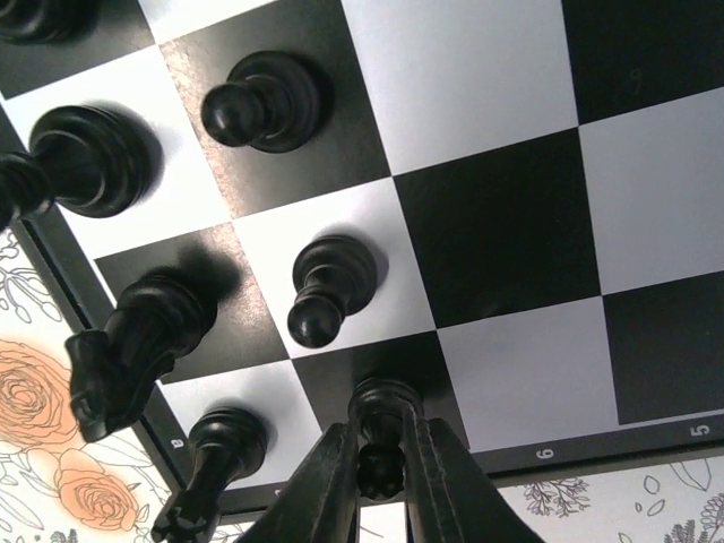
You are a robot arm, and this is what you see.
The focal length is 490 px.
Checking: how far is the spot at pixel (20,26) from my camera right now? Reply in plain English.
The z-distance from the camera to the spot at pixel (20,26) is 0.077 m.
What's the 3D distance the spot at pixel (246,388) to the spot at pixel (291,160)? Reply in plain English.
The spot at pixel (246,388) and the spot at pixel (291,160) sit about 0.052 m from each other.
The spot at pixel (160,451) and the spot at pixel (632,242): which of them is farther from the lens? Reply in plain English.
In this photo, of the spot at pixel (160,451) and the spot at pixel (632,242), the more distant one is the spot at pixel (160,451).
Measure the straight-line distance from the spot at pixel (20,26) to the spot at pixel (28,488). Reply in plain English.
The Euclidean distance from the spot at pixel (20,26) to the spot at pixel (28,488) measures 0.144 m.
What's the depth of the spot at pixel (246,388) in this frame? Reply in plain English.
The depth of the spot at pixel (246,388) is 0.108 m.
